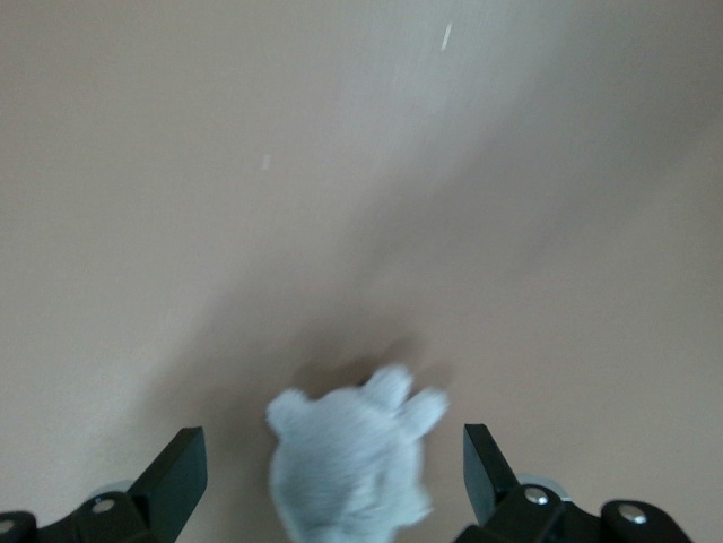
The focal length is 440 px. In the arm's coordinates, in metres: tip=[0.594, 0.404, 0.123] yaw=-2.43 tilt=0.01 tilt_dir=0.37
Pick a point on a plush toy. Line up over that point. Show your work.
Plush toy: at (347, 457)
Going straight down, the gripper lands at: (346, 345)
Offset right in the image ≈ 0.002 m
Offset up in the image ≈ -0.049 m
Image right, in the arm's axes = (cos(yaw), sin(yaw)) = (cos(-2.43), sin(-2.43)) = (-0.757, -0.653)
Image up, in the arm's axes = (-sin(yaw), cos(yaw)) = (0.653, -0.757)
Move = offset right × image right + offset up × image up = 0.002 × (-0.757, -0.653) + (-0.049) × (0.653, -0.757) = (-0.034, 0.036) m
Goal = tip + move = (0.594, 0.404) + (-0.034, 0.036) = (0.560, 0.440) m
Distance to move = √((-0.034)² + 0.036²) = 0.050 m
Lined up to begin with (within 0.02 m)? 0.050 ≥ 0.02, so no
